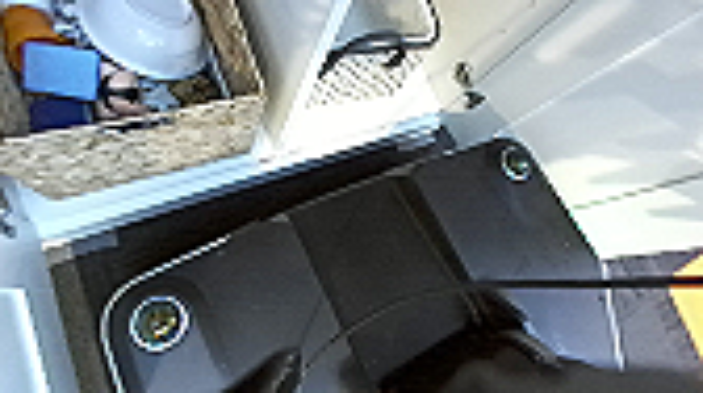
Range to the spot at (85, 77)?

I'd estimate 52 centimetres.

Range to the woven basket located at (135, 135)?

I'd estimate 45 centimetres.

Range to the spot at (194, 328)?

I'd estimate 40 centimetres.

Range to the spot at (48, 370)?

I'd estimate 42 centimetres.

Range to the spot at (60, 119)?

I'd estimate 52 centimetres.

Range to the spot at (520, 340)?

I'd estimate 42 centimetres.

